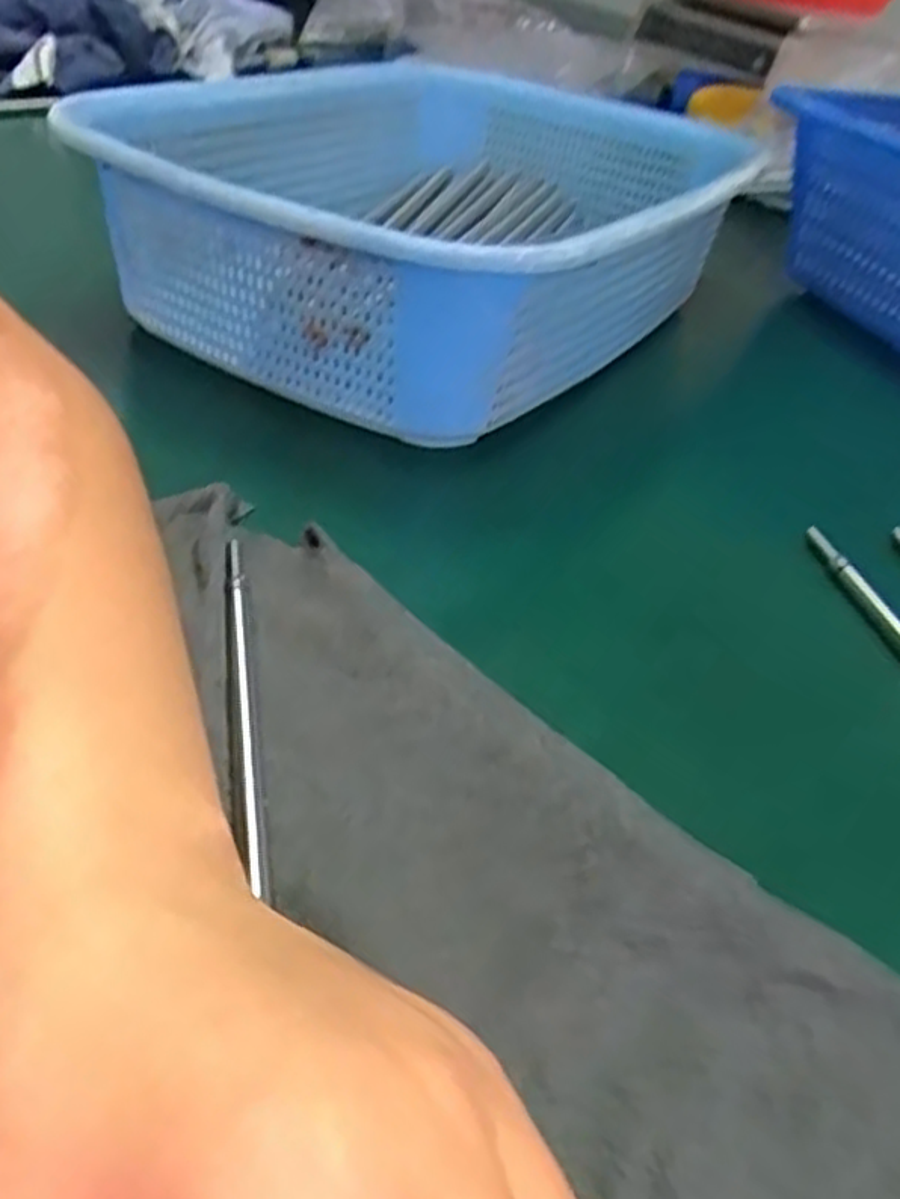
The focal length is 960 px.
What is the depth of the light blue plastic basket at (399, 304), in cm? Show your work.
Endpoints: (49, 110), (709, 255)
Real size ≈ 32.6 cm
Size in pixels = √((709 − 49)² + (255 − 110)²) = 676 px
Distance from the camera = focal length × real size / size in pixels = 960 × 32.6 / 676 = 46.3 cm
